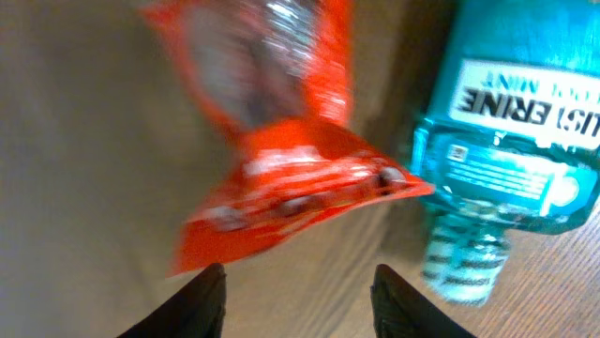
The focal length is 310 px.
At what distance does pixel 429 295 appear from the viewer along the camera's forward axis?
0.174 metres

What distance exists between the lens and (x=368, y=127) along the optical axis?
16.5 centimetres

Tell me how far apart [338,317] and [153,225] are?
0.453ft

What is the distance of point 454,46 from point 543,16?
0.098 ft

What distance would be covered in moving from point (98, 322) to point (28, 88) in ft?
0.599

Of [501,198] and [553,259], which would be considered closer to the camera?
[501,198]

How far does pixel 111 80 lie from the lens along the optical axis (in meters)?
0.197

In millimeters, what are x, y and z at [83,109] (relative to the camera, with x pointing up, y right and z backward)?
(40, -146, -206)

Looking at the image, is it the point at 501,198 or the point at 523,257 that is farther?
the point at 523,257

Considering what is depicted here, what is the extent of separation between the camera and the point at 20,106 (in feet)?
0.717

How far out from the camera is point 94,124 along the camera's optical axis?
8.12 inches

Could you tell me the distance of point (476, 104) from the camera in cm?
12.2

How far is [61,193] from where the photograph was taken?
0.224 meters

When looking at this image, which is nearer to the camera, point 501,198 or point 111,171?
point 501,198

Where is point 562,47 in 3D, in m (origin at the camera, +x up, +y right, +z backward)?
(0.044, 0.098, -0.111)

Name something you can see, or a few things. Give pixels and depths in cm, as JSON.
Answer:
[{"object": "teal mouthwash bottle", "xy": [506, 141], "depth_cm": 12.0}, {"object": "blurred red packet", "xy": [282, 178], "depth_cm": 12.4}]

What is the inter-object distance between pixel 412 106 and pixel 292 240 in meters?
0.104

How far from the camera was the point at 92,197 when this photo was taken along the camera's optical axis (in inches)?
8.55
